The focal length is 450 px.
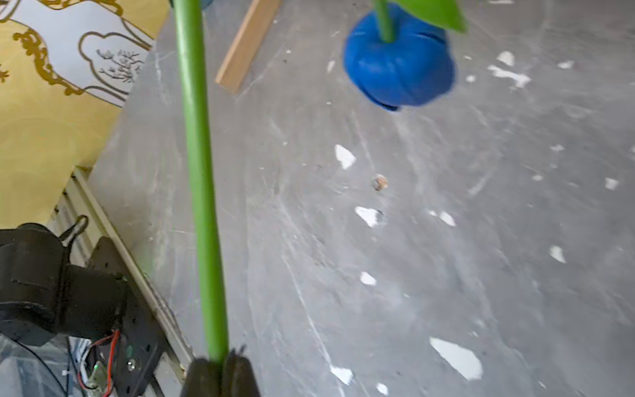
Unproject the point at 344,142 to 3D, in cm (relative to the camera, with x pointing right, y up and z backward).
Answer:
(1.7, 4.0, -34.7)

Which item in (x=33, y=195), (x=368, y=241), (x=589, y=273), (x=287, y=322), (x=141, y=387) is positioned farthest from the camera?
(x=33, y=195)

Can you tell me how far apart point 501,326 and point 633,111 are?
0.113 m

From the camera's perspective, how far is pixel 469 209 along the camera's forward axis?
11.13 inches

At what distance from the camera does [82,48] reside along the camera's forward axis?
61.8 centimetres

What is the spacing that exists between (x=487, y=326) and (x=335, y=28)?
0.777 ft

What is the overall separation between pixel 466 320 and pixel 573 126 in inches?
4.19

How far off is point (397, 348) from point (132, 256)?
0.317 m

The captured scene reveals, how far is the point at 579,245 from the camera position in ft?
0.819

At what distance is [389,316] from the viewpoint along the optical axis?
294mm

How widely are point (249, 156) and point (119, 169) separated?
0.831ft

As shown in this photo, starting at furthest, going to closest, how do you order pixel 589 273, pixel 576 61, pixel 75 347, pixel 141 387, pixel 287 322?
pixel 75 347 > pixel 141 387 > pixel 287 322 > pixel 576 61 > pixel 589 273

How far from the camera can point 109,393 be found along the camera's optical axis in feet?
1.396

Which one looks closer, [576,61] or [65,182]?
[576,61]

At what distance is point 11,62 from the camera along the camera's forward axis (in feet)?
1.842

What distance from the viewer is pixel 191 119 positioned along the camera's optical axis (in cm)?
7.7

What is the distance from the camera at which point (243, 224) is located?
0.389 metres

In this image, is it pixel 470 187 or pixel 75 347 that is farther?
pixel 75 347

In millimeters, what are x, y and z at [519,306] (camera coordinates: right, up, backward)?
(92, -45, -257)

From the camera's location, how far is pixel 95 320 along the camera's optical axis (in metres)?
0.428

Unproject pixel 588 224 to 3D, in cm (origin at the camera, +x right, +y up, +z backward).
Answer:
(12.0, -0.8, -24.9)

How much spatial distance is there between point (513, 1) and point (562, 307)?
0.167 metres

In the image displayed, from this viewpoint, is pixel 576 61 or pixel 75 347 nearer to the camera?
pixel 576 61
